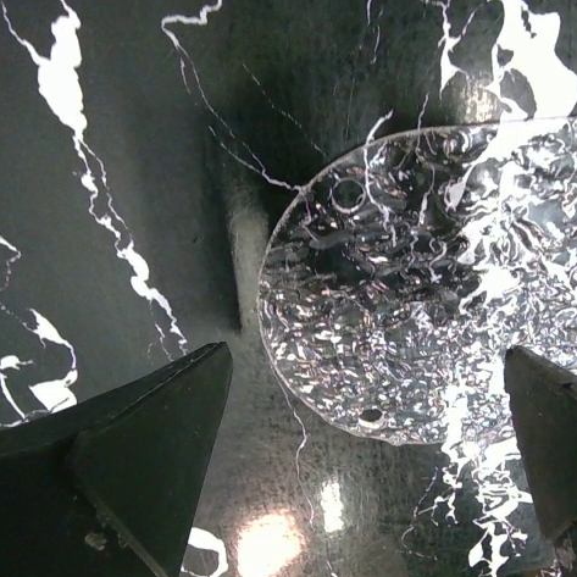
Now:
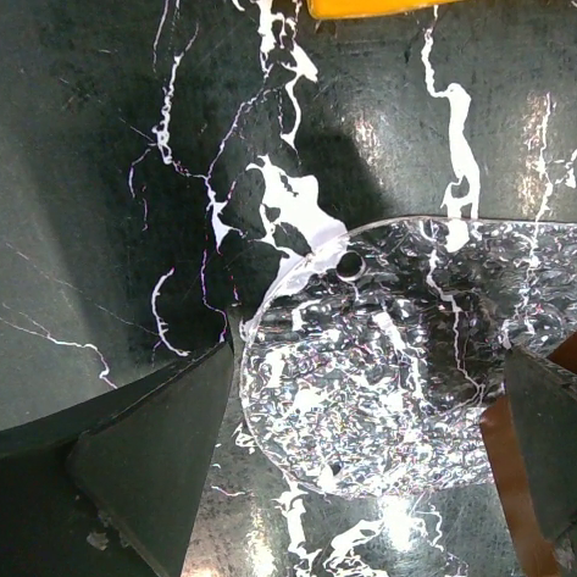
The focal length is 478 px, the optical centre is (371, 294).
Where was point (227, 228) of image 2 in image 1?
[454, 70]
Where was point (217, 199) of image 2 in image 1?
[451, 33]
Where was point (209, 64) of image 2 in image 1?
out of view
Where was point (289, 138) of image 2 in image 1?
out of view
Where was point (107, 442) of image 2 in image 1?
on the gripper
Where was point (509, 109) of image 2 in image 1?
out of view
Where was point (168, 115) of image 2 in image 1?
out of view
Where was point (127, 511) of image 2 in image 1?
on the gripper
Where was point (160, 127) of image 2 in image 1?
out of view
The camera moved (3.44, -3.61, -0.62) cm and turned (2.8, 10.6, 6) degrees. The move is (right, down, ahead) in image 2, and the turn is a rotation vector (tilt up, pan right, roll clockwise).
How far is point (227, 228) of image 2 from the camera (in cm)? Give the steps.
Same point in image 1: (454, 70)
Lens distortion: small
With the camera's turn undone = (454, 70) rotated by (-2.8, -10.6, -6) degrees = (342, 97)
Parallax in y = 97 - 228 = -131 px
Pixels from centre = 97 - 294 = -197 px
Depth = (focal length * move down - pixels from centre * move ahead) / parallax = (478 * (-3.61) - (-197) * (-0.62)) / (-131) = (-1725.58 - 122.14) / (-131) = -1847.72 / (-131) = 14.1 cm
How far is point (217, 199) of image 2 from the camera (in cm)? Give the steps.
Same point in image 1: (451, 33)
Lens distortion: small
With the camera's turn undone = (451, 33) rotated by (-2.8, -10.6, -6) degrees = (336, 62)
Parallax in y = 62 - 199 = -137 px
Pixels from centre = 62 - 294 = -232 px
Depth = (focal length * move down - pixels from centre * move ahead) / parallax = (478 * (-3.61) - (-232) * (-0.62)) / (-137) = (-1725.58 - 143.84) / (-137) = -1869.42 / (-137) = 13.6 cm
